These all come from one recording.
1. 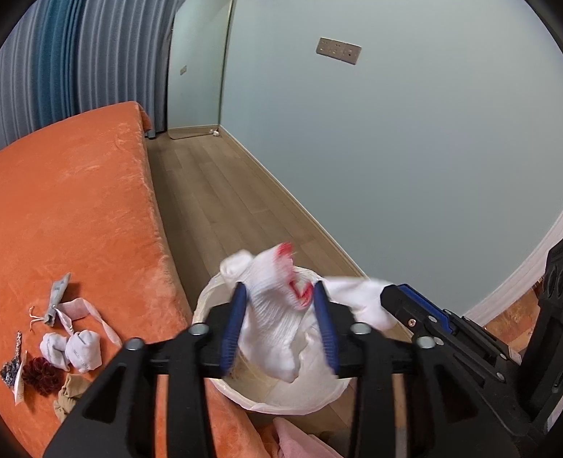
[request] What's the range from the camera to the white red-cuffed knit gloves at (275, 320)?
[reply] The scene depth at the white red-cuffed knit gloves at (275, 320) is 13.7 cm.
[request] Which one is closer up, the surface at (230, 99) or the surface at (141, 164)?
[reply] When the surface at (230, 99) and the surface at (141, 164) are compared by distance to the camera, the closer is the surface at (141, 164).
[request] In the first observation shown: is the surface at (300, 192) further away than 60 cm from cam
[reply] Yes
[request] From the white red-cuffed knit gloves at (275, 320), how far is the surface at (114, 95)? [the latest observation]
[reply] The direct distance between the white red-cuffed knit gloves at (275, 320) and the surface at (114, 95) works out to 196.3 cm.
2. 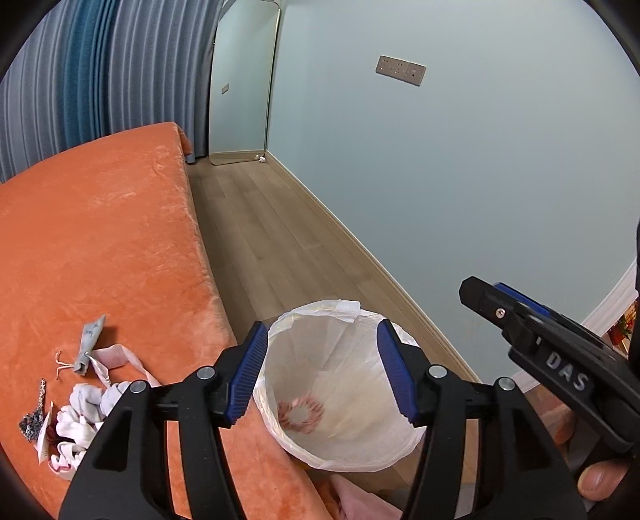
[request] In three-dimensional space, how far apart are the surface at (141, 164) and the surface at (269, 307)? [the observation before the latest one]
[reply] The straight-line distance between the surface at (141, 164) and the surface at (269, 307) is 65.9 cm.
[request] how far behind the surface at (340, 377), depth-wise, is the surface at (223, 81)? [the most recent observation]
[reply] Depth-wise, the surface at (223, 81) exceeds the surface at (340, 377) by 91.0 cm.
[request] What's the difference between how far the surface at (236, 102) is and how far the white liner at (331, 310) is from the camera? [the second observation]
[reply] The offset in depth of the surface at (236, 102) relative to the white liner at (331, 310) is 117.3 cm.
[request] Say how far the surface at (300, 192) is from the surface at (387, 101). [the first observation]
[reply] From the surface at (300, 192) to the surface at (387, 101) it is 68.7 cm.
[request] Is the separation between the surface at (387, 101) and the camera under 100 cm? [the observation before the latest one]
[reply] Yes
